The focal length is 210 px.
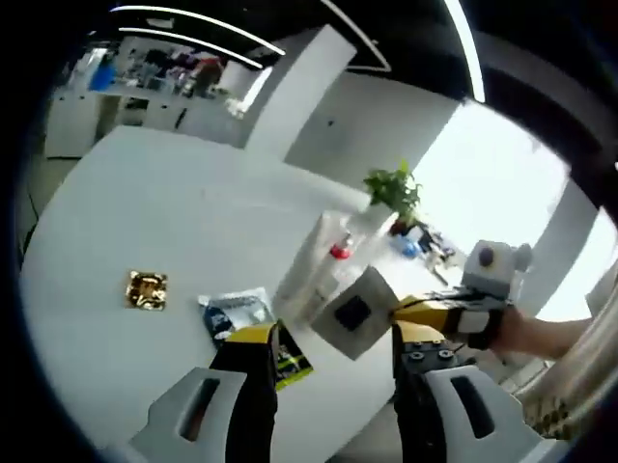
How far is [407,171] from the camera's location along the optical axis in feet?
3.451

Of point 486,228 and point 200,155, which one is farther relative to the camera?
point 486,228

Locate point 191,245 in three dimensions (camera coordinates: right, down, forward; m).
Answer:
(-0.247, 0.014, 0.310)

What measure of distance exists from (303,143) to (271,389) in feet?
11.779

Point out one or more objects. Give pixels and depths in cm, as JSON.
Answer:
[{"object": "potted plant", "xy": [394, 188], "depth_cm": 100.0}, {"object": "tube", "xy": [311, 260], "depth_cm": 26.9}]

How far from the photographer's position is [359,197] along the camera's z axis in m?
1.519

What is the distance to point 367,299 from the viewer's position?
148 millimetres

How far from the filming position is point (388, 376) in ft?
0.976

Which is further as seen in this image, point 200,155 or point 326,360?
point 200,155

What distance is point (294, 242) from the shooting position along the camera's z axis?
51.4 centimetres

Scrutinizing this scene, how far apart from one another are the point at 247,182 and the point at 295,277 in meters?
0.506

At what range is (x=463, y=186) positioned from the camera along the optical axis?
201.8 cm

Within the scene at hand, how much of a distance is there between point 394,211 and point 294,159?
109.81 inches

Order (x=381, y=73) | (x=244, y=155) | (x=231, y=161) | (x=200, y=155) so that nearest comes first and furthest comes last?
(x=200, y=155) < (x=231, y=161) < (x=244, y=155) < (x=381, y=73)

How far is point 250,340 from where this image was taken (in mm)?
85

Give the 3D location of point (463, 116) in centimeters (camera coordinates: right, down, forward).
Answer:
(176.9, -158.8, 188.5)

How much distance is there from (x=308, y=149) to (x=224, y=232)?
123.90 inches

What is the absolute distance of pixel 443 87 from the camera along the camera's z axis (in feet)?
6.444
